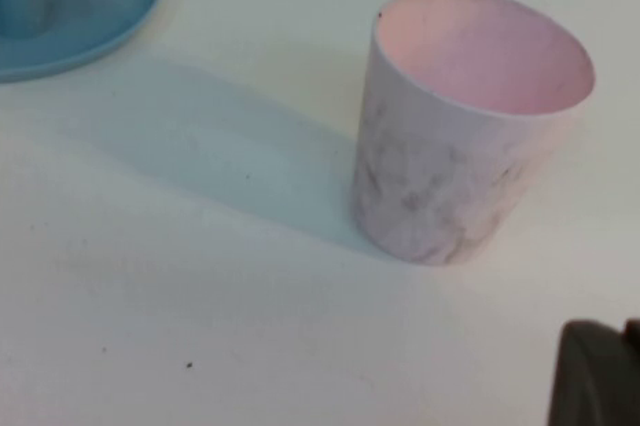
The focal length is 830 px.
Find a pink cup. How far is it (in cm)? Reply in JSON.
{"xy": [478, 84], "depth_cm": 35.2}
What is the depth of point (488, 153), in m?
0.284
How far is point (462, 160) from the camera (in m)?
0.288
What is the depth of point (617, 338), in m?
0.107
